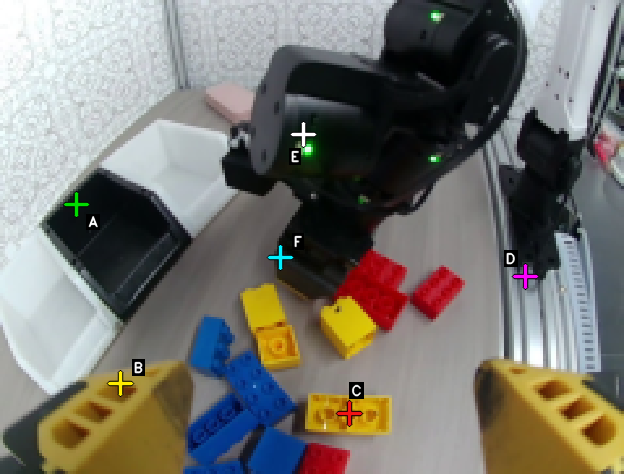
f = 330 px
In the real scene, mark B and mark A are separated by 369 millimetres, point to point.
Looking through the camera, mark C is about 222 millimetres away.
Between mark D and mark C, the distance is 250 millimetres.
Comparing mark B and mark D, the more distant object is mark D.
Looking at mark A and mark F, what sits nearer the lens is mark F.
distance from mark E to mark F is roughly 137 millimetres
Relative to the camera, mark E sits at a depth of 140 millimetres.
